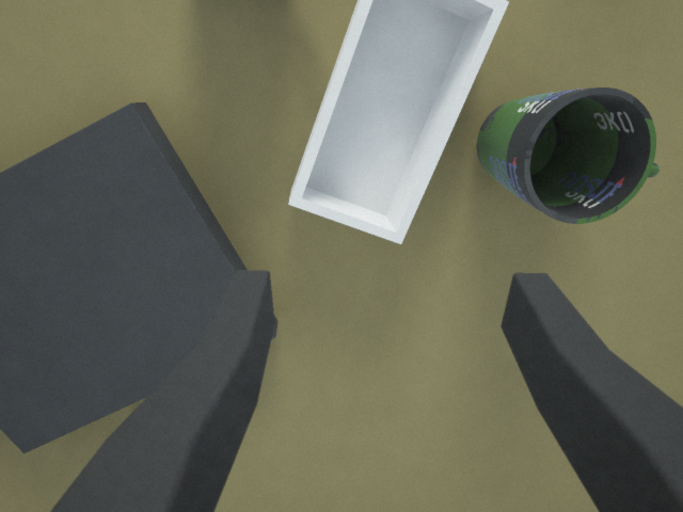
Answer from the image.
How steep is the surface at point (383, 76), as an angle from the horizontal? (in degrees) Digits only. 0
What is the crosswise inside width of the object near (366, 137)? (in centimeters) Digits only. 7.3
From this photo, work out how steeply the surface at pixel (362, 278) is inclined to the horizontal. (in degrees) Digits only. 0
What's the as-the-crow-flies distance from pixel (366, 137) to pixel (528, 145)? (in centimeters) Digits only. 12.8
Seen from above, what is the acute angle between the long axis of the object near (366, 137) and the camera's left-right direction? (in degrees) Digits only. 69
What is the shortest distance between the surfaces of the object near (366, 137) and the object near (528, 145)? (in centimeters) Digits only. 3.3
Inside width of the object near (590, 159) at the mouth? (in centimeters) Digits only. 7.3
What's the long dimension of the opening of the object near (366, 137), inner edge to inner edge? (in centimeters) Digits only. 15.5
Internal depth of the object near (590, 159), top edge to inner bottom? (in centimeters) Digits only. 9.7
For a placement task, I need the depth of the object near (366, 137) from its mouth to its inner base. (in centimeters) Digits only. 4.7
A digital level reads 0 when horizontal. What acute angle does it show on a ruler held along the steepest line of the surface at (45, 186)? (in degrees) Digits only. 0
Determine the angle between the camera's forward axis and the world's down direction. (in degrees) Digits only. 20
